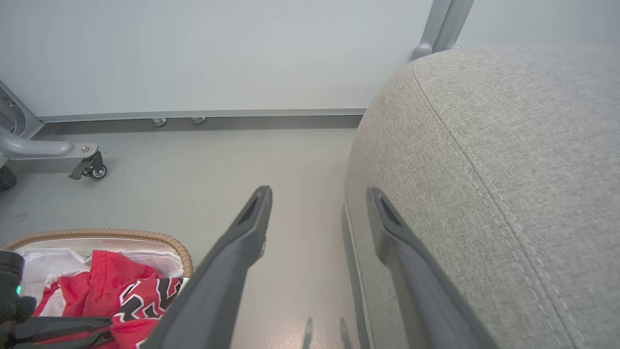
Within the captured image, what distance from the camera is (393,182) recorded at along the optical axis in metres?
0.209

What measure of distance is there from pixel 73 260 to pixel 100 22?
427mm

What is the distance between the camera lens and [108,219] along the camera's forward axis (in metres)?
0.489

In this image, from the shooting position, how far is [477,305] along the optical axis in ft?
0.412

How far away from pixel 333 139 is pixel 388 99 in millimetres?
386

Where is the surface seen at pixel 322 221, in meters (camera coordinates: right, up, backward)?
(0.025, -0.099, -0.487)

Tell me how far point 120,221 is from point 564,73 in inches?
27.54

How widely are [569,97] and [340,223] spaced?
38.1 centimetres

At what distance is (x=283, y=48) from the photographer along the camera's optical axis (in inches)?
18.99

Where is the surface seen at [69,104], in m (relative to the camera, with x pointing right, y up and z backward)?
(-0.592, 0.170, -0.554)

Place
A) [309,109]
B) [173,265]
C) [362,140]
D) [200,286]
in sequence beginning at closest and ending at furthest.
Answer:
[200,286]
[362,140]
[173,265]
[309,109]

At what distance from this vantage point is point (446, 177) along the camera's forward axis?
0.540 ft

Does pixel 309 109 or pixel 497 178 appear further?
pixel 309 109

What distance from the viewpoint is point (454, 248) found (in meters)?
0.145

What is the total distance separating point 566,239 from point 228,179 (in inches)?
21.45

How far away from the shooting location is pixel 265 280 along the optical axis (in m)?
0.414

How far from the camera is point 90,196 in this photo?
0.526 m

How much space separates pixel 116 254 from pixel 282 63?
448 millimetres

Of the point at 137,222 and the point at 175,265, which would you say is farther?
the point at 137,222

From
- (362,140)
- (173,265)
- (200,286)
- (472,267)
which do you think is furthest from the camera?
(173,265)

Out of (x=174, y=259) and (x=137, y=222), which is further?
(x=137, y=222)

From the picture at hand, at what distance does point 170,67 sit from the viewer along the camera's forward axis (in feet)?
1.645

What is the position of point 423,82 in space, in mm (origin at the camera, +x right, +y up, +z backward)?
(107, 86, -221)
